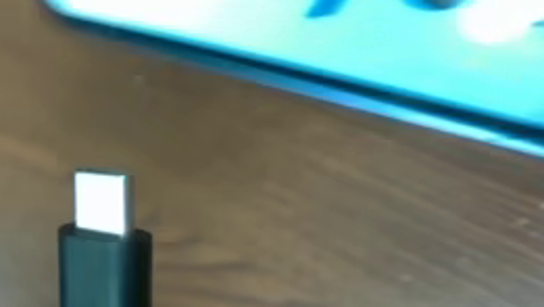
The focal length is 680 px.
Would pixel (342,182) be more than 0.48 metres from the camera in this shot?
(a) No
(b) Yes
(a) No
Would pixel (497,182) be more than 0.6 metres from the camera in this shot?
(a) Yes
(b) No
(b) No
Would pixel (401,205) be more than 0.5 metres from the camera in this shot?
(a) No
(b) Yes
(a) No
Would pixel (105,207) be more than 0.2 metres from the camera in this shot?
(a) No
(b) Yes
(a) No
